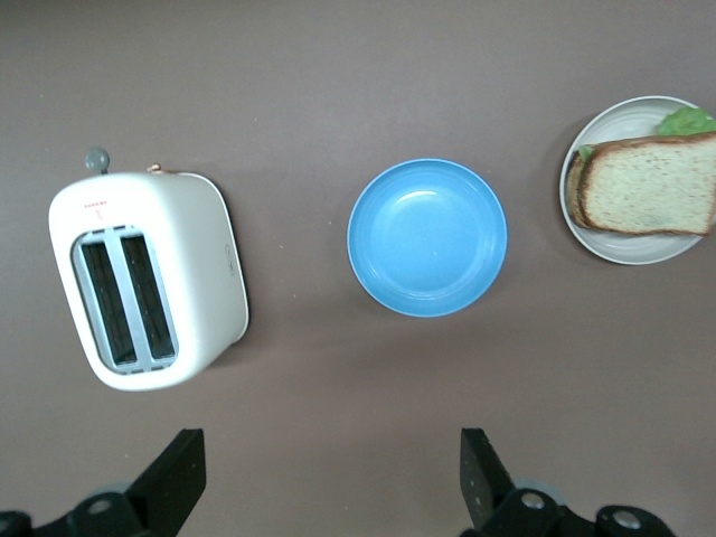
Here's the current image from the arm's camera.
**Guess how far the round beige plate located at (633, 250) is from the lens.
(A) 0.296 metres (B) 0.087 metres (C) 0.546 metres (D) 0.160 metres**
C

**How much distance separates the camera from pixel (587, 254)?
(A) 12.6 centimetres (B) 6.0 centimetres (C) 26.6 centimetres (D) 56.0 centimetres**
D

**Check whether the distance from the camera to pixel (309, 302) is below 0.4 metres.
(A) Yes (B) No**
B

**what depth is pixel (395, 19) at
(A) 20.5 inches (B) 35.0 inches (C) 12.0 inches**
A

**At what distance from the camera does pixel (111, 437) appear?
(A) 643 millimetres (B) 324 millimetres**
A

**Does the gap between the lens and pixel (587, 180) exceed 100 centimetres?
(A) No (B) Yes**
A

